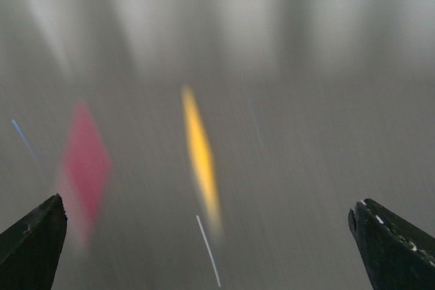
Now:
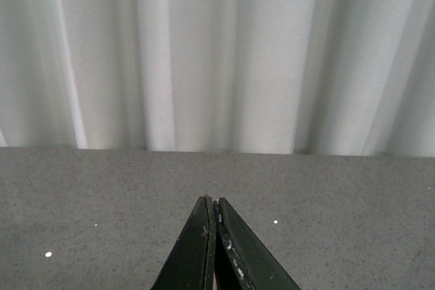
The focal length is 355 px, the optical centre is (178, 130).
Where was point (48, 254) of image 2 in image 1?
hidden
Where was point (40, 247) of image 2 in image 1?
hidden
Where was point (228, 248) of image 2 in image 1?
on the gripper
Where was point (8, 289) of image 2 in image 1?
hidden
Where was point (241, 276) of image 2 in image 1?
on the gripper
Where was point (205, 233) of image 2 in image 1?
on the gripper
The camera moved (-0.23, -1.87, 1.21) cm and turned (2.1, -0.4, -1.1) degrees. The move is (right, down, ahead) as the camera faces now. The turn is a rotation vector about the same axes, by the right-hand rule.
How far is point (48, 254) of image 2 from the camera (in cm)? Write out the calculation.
Match in image 1: hidden, so can't triangulate
Estimated depth ≈ 41.2 cm
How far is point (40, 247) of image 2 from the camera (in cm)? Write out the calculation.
Match in image 1: hidden, so can't triangulate
Estimated depth ≈ 42.2 cm
